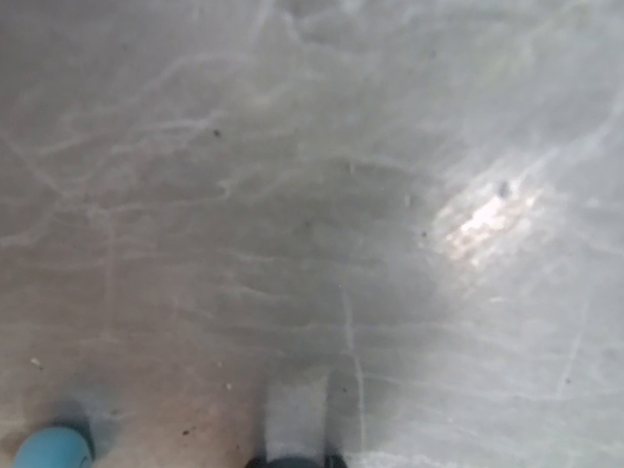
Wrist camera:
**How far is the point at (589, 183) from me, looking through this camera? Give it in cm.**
6.6 cm

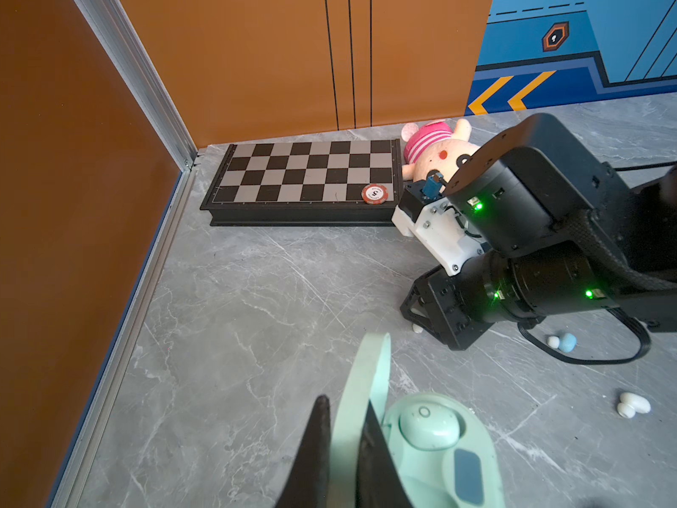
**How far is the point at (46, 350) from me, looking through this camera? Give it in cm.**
32.2 cm

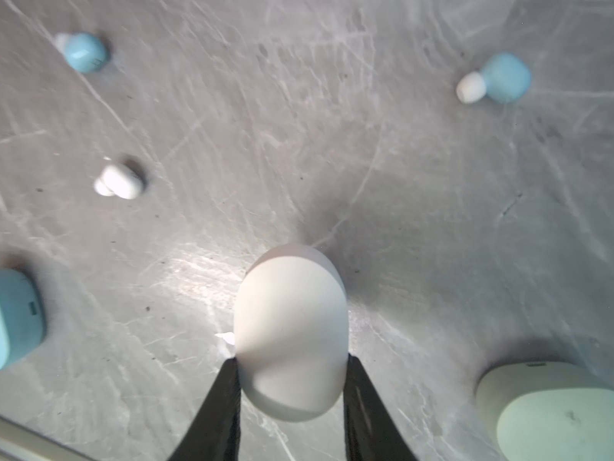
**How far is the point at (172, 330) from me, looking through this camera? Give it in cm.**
16.4 cm

